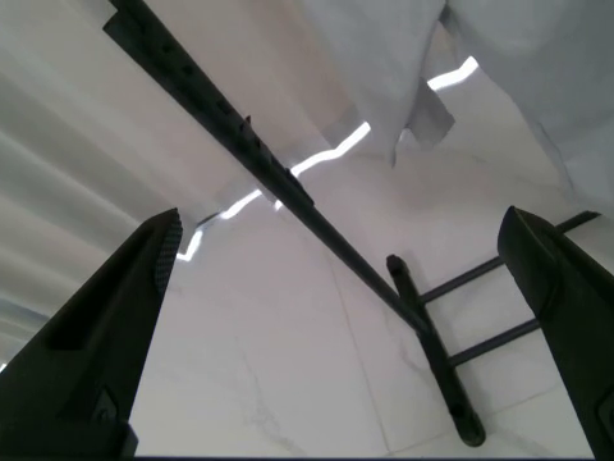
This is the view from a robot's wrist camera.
distance from camera to the surface at x=388, y=318? -> 84.7cm
how far away is the surface at x=221, y=346 from the camera in this shot -> 104.6cm
20cm — is the surface at x=459, y=22 closer than that to the camera? -> no
